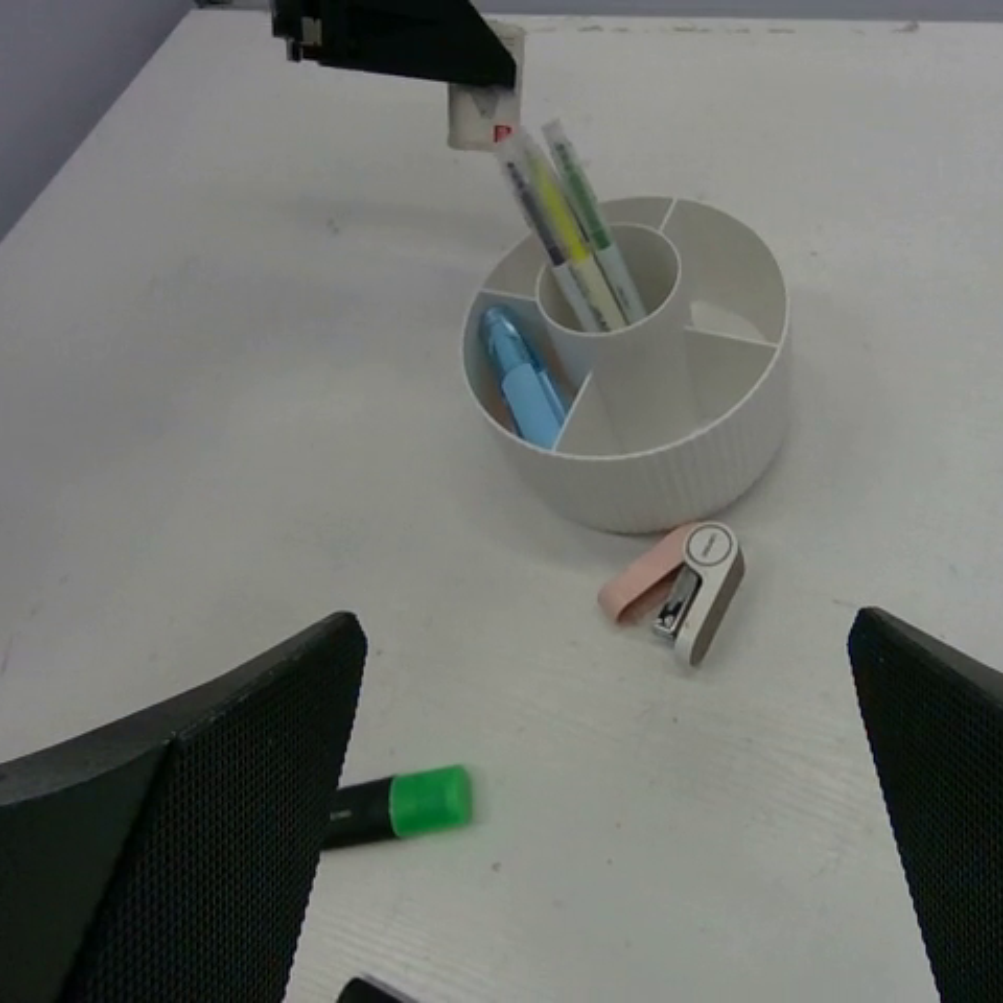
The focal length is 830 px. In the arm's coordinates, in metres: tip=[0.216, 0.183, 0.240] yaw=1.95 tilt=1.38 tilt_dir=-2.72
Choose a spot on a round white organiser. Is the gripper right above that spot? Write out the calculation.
Round white organiser: pixel (678, 416)
Spot straight below the gripper: (730, 813)
Error right in the picture ≈ -0.007 m
Error up in the picture ≈ 0.162 m
Picture right, in the arm's axes = (cos(yaw), sin(yaw)) = (cos(1.95), sin(1.95)) = (-0.370, 0.929)
Picture up, in the arm's axes = (-sin(yaw), cos(yaw)) = (-0.929, -0.370)
Move = error right × picture right + error up × picture up = -0.007 × (-0.370, 0.929) + 0.162 × (-0.929, -0.370) = (-0.148, -0.066) m
Goal = tip + move = (0.216, 0.183) + (-0.148, -0.066) = (0.068, 0.117) m
Distance to move = √((-0.148)² + (-0.066)²) = 0.162 m
Lined up (within 0.02 m)? 0.162 ≥ 0.02, so no
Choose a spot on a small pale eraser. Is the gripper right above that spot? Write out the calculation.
Small pale eraser: pixel (483, 113)
Spot straight below the gripper: (730, 813)
Error right in the picture ≈ -0.075 m
Error up in the picture ≈ 0.271 m
Picture right, in the arm's axes = (cos(yaw), sin(yaw)) = (cos(1.95), sin(1.95)) = (-0.370, 0.929)
Picture up, in the arm's axes = (-sin(yaw), cos(yaw)) = (-0.929, -0.370)
Move = error right × picture right + error up × picture up = -0.075 × (-0.370, 0.929) + 0.271 × (-0.929, -0.370) = (-0.224, -0.170) m
Goal = tip + move = (0.216, 0.183) + (-0.224, -0.170) = (-0.008, 0.013) m
Distance to move = √((-0.224)² + (-0.170)²) = 0.281 m
Lined up (within 0.02 m)? 0.281 ≥ 0.02, so no
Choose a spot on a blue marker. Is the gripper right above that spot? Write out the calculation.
Blue marker: pixel (535, 402)
Spot straight below the gripper: (730, 813)
Error right in the picture ≈ -0.067 m
Error up in the picture ≈ 0.164 m
Picture right, in the arm's axes = (cos(yaw), sin(yaw)) = (cos(1.95), sin(1.95)) = (-0.370, 0.929)
Picture up, in the arm's axes = (-sin(yaw), cos(yaw)) = (-0.929, -0.370)
Move = error right × picture right + error up × picture up = -0.067 × (-0.370, 0.929) + 0.164 × (-0.929, -0.370) = (-0.128, -0.123) m
Goal = tip + move = (0.216, 0.183) + (-0.128, -0.123) = (0.088, 0.060) m
Distance to move = √((-0.128)² + (-0.123)²) = 0.178 m
Lined up (within 0.02 m)? 0.178 ≥ 0.02, so no
